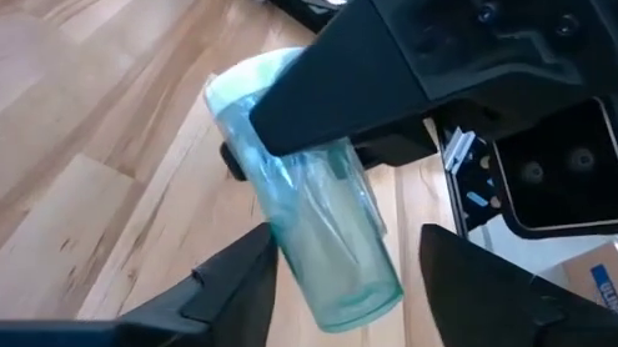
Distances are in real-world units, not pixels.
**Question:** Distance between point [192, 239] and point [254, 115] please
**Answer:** 17.3 centimeters

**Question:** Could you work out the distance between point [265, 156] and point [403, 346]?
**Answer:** 25.7 centimeters

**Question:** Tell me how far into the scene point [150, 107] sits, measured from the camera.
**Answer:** 29.9 centimeters

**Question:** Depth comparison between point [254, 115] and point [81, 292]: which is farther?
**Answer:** Point [81, 292]

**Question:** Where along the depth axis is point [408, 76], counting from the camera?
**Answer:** 9.5 centimeters

